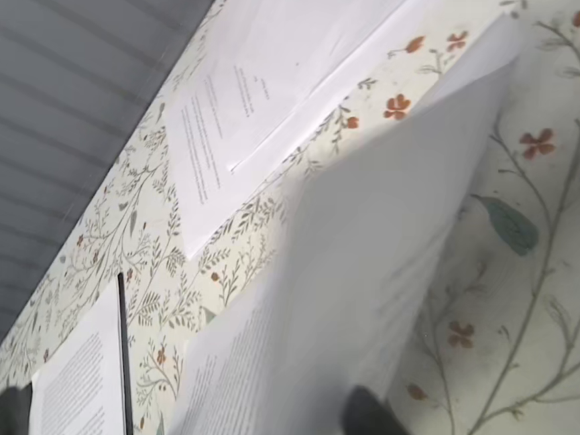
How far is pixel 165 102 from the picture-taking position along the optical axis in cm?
53.0

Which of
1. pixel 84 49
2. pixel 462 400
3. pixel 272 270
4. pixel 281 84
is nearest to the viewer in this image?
pixel 462 400

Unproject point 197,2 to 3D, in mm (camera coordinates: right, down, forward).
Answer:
(-119, -262, 549)

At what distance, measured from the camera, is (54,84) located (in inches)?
21.02

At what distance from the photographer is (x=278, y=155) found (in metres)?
0.352

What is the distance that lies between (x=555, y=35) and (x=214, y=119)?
281mm

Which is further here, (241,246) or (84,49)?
(84,49)

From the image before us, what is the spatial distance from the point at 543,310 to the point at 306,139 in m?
0.174

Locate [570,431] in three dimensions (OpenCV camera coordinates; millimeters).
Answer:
(96, 69, 199)

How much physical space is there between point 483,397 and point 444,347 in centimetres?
2.3

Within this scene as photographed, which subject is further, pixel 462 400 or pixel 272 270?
pixel 272 270

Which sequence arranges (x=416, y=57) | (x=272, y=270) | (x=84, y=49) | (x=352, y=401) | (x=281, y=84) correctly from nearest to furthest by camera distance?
(x=352, y=401) < (x=416, y=57) < (x=272, y=270) < (x=281, y=84) < (x=84, y=49)

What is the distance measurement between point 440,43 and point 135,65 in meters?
0.421

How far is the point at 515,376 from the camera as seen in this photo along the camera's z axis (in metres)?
0.215

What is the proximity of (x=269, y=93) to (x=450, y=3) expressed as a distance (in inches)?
5.98

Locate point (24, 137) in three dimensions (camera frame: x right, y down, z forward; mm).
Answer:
(-370, -102, 562)

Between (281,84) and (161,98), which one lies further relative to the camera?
(161,98)

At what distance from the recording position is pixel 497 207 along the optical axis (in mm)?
236

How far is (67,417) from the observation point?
0.468 m

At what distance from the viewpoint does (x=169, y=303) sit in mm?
401

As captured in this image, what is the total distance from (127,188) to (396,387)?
400 millimetres

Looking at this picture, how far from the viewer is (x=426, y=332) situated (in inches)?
9.55

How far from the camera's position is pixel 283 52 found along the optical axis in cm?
38.7
